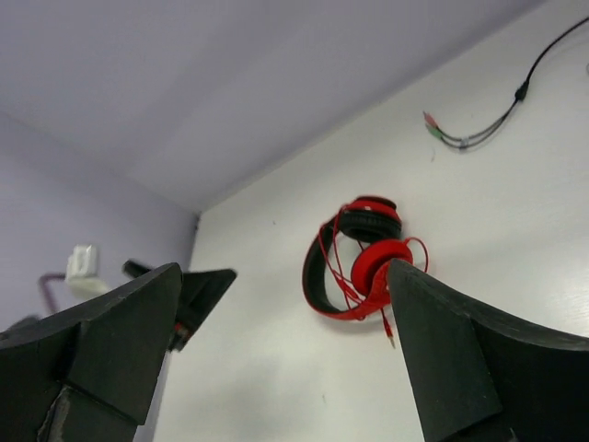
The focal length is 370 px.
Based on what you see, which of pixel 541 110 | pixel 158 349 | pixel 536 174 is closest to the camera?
pixel 158 349

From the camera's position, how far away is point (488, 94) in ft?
1.74

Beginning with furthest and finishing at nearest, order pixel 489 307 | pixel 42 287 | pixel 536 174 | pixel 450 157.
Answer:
pixel 42 287 → pixel 450 157 → pixel 536 174 → pixel 489 307

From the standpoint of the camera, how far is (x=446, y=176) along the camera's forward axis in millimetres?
519

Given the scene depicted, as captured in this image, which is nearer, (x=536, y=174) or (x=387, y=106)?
(x=536, y=174)

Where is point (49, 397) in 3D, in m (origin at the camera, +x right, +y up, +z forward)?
(-0.049, -0.034, 0.071)

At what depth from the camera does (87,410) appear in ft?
0.28

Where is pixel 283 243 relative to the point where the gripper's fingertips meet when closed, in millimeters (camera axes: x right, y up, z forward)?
(-19, -19, 558)

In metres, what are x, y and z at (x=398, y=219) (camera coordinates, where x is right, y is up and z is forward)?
(0.140, 0.005, 0.497)

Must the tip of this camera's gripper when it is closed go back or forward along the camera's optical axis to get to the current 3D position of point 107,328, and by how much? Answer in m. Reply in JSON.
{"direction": "back", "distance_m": 0.057}

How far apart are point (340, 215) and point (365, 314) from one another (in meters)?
0.14

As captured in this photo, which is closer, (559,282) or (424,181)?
(559,282)

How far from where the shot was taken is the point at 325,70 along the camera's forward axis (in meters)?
0.67

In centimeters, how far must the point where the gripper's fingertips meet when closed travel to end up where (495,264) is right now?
36.1

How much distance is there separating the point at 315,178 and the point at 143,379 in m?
0.64

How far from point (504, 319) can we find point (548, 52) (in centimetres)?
56.8

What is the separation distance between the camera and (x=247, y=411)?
22.76 inches

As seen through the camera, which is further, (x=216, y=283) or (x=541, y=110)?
(x=541, y=110)

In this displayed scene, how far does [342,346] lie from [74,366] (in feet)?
1.54

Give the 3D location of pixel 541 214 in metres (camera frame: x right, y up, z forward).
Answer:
(0.279, 0.011, 0.409)

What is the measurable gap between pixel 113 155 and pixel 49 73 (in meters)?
0.22

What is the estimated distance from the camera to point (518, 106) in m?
0.49

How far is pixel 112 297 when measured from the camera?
104 mm

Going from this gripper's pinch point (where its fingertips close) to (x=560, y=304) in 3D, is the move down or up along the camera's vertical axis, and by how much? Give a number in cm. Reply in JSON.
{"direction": "down", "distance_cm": 6.1}

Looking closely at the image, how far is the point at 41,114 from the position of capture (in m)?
0.79

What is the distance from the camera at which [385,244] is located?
0.45 meters

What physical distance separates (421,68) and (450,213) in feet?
1.02
